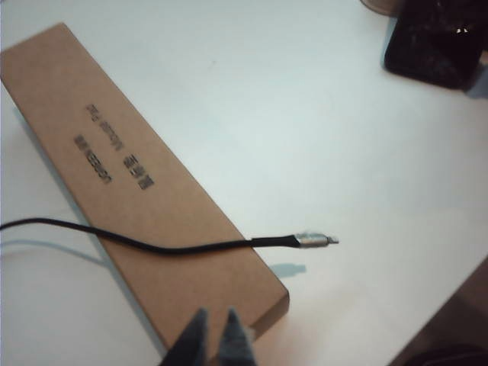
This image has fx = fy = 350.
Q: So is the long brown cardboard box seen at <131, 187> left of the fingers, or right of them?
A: left
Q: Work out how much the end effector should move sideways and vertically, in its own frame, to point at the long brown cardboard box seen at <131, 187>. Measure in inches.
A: left: 2.6, down: 1.0
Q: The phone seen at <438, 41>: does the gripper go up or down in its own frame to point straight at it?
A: up
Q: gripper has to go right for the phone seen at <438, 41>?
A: Yep.
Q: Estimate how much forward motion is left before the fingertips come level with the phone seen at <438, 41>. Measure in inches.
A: 11.3
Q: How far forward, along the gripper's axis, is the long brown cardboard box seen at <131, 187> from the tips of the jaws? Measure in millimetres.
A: 122
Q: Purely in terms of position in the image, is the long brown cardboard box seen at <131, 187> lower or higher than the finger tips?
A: Higher.
